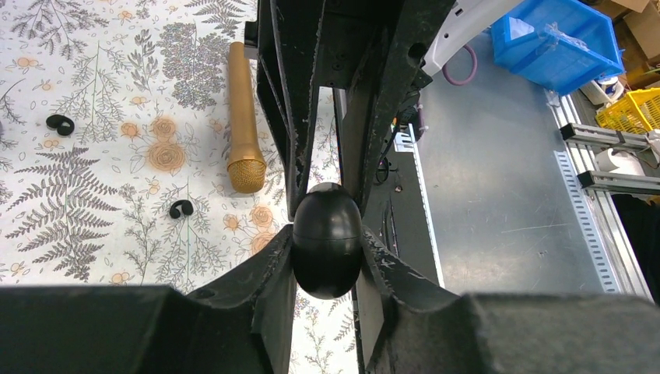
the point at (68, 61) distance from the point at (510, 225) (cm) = 70
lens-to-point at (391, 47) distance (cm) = 13
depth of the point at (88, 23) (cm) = 45
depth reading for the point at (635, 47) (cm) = 262
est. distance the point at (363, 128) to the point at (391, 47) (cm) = 3
